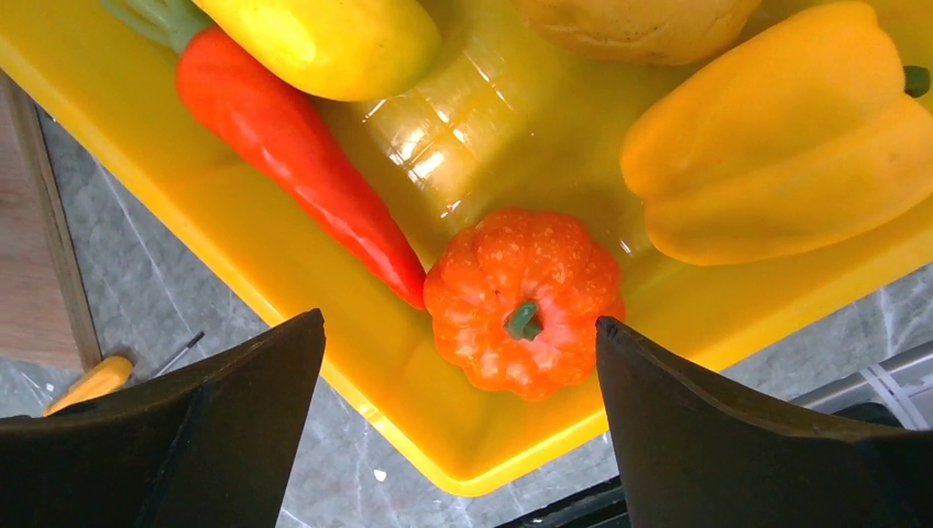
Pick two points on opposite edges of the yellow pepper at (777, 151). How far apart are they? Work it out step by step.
Physical span ≈ 6.7 cm
Edges: (725, 55), (828, 246)
Span in pixels = √((828 − 725)² + (246 − 55)²) = 217 px
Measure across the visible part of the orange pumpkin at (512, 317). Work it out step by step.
Physical span ≈ 8.2 cm
Edges: (474, 386), (569, 217)
Span in pixels = √((569 − 474)² + (386 − 217)²) = 194 px
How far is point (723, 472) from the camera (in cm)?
7.1
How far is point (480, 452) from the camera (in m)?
0.219
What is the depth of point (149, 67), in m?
0.201
